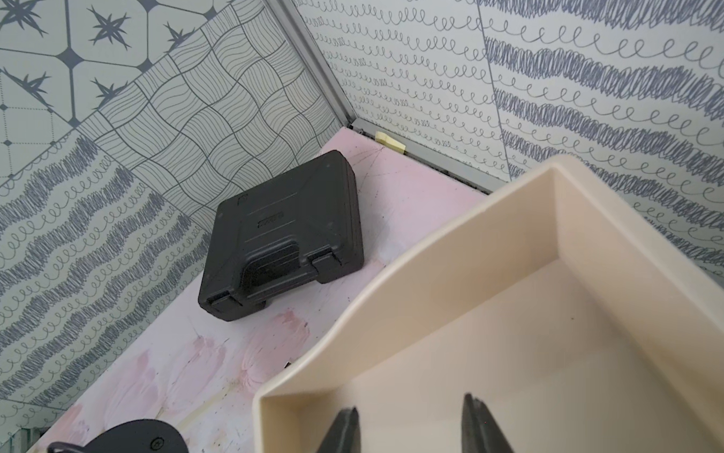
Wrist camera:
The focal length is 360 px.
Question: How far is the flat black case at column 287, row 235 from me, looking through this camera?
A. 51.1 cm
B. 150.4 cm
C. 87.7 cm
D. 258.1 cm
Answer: A.

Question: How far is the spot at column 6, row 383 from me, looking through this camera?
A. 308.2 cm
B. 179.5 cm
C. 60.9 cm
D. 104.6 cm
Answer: C.

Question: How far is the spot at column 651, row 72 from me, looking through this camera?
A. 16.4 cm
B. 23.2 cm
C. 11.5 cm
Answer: B.

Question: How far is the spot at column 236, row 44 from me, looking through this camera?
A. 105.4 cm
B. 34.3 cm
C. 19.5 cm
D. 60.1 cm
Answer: D.

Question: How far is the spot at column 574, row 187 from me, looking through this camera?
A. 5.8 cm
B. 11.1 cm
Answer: B.

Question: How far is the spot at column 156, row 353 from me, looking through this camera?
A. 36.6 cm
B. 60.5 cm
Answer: B.

